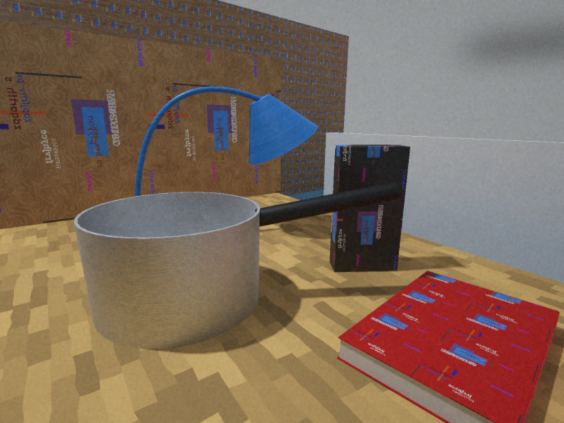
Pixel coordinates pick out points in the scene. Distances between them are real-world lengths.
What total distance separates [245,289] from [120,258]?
13.1 centimetres

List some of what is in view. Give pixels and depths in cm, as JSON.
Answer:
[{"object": "box", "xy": [372, 224], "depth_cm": 47.6}, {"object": "pot", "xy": [185, 268], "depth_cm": 30.7}]

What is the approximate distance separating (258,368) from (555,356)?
0.28 metres

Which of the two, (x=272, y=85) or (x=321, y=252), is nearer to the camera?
(x=321, y=252)

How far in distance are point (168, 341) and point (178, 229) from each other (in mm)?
199

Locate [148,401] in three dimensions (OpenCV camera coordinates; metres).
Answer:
(-0.106, 0.150, 0.263)

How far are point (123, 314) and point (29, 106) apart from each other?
1.883ft

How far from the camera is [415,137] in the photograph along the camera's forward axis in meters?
0.85

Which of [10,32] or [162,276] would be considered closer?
[162,276]

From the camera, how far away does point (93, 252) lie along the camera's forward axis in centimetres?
30.9

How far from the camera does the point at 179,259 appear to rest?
0.30m

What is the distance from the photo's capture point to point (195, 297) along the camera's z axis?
0.32 meters

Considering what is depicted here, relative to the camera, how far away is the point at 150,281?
30.3 cm

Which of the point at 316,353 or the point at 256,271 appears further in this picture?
the point at 256,271

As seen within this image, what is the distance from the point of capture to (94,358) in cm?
31.0

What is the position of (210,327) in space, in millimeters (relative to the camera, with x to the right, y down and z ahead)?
(-72, 117, 336)

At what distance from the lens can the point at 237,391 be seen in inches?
10.78

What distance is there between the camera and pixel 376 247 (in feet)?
1.59
